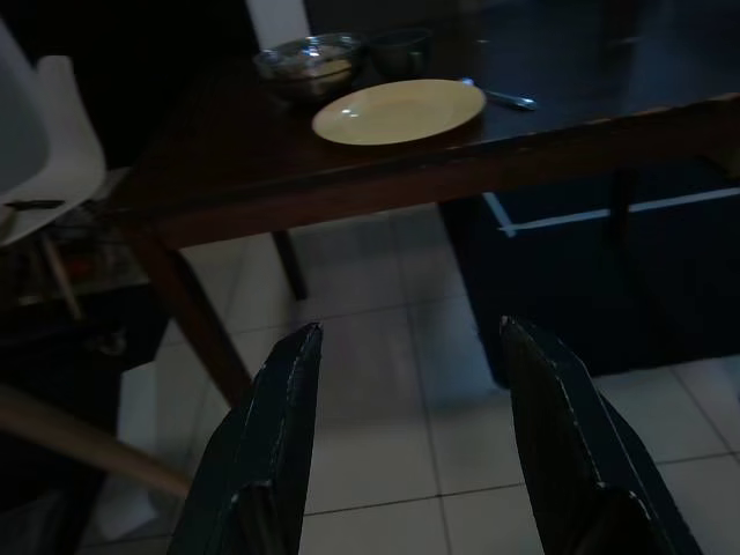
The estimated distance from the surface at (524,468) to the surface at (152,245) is 54.7 centimetres.
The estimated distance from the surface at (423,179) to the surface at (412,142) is 4.4 centimetres.
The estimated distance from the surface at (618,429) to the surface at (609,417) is 0.2 centimetres.
